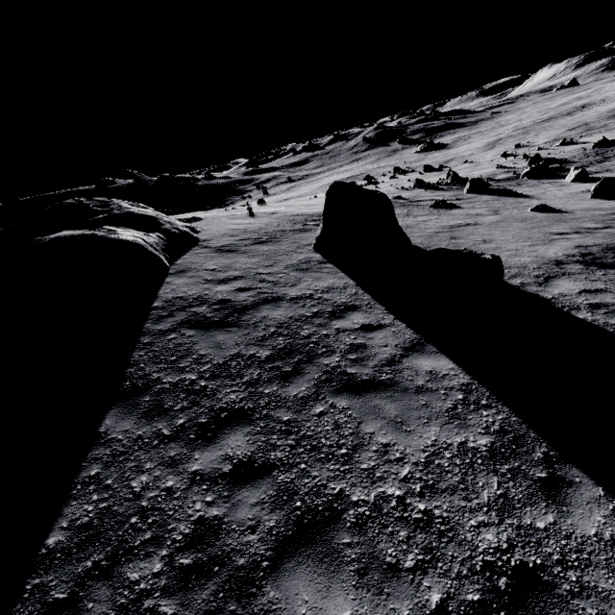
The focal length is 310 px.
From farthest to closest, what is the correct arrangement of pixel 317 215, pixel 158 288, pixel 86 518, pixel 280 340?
pixel 317 215
pixel 158 288
pixel 280 340
pixel 86 518

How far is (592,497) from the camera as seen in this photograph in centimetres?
372

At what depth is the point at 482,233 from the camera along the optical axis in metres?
13.4

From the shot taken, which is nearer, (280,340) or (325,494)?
(325,494)

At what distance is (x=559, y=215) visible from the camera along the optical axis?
50.0 ft

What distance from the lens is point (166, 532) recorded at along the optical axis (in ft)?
12.6

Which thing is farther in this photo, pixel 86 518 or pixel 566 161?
pixel 566 161

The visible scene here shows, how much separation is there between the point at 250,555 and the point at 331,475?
52.6 inches

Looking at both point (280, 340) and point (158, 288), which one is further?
point (158, 288)

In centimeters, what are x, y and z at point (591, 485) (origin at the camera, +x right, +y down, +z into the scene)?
(353, 222, 383)

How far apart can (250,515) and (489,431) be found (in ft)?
11.8

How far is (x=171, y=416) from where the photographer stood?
535 centimetres

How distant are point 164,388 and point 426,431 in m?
4.74

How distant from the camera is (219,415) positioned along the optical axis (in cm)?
530

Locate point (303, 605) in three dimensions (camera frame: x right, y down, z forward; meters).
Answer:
(-0.04, 3.05, 3.15)

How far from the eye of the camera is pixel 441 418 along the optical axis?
4.89m

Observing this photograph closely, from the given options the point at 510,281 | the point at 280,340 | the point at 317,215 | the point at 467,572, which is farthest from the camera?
the point at 317,215

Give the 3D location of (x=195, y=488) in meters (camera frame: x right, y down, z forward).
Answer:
(-1.56, 2.52, 4.27)

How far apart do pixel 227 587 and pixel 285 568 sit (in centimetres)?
65

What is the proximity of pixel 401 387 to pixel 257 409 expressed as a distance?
2592mm

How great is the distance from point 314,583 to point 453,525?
5.62ft

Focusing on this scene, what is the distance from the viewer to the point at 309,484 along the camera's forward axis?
13.7 feet

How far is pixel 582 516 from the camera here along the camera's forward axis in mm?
3557
